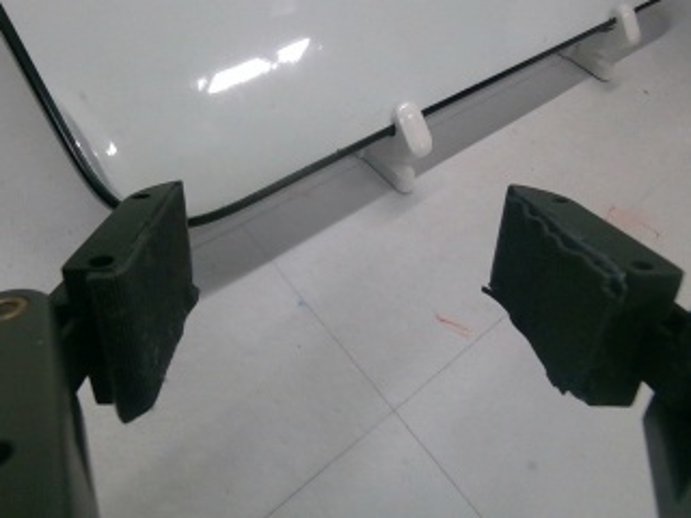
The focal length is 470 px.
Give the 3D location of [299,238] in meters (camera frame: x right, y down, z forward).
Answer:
(-0.019, -0.008, 0.189)

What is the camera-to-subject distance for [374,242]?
195 mm

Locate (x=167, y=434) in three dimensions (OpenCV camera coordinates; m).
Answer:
(-0.055, 0.054, 0.140)

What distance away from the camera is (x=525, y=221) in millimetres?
101

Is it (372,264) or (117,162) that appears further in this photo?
(372,264)

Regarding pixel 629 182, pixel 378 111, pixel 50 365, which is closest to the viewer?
pixel 50 365

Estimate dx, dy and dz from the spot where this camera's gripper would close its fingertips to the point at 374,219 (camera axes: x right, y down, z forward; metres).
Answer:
(0.014, -0.013, 0.094)

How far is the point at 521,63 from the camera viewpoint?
0.230 meters

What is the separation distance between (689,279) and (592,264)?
171 millimetres

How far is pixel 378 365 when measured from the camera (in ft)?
0.543

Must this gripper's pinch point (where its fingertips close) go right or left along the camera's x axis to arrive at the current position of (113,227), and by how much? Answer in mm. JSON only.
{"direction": "left", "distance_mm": 41}

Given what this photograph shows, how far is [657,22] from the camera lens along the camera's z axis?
347mm

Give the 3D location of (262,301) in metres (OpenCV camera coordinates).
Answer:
(-0.031, 0.015, 0.171)

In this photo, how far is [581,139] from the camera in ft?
0.845

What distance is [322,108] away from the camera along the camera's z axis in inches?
6.77

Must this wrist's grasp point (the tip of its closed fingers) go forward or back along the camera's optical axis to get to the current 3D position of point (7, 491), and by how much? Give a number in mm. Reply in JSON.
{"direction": "back", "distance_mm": 63}

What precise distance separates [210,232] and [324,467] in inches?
3.83

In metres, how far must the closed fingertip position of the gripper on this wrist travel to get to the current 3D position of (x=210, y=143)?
0.068

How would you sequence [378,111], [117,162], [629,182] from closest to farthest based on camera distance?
[117,162] → [378,111] → [629,182]

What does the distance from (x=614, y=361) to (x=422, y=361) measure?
0.296 feet

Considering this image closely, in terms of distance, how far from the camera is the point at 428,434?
15.5 centimetres

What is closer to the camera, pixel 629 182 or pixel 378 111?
pixel 378 111

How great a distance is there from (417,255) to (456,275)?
17 mm

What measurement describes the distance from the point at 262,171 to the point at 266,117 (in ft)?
0.061

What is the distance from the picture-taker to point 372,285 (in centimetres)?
18.3

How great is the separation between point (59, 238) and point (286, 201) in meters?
0.089

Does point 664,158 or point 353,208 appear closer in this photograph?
point 353,208
